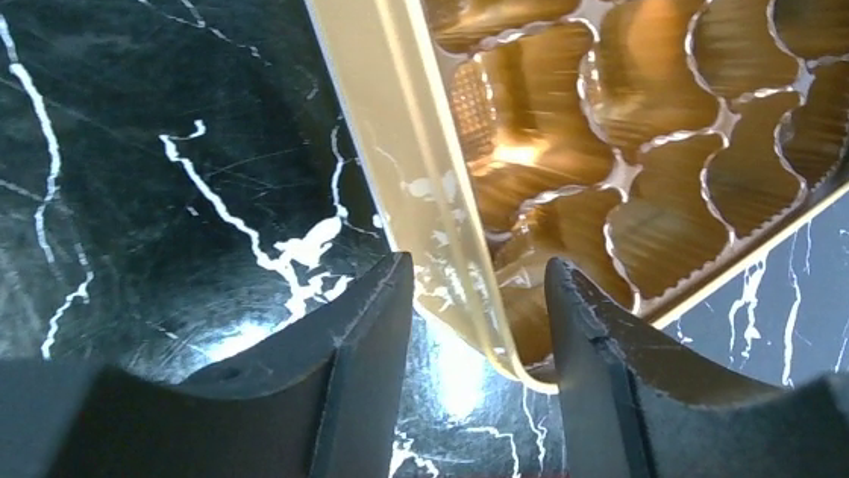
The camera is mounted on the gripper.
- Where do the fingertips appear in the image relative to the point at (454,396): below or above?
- above
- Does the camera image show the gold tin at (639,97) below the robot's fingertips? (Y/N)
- N
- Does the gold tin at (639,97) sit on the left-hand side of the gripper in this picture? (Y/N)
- N
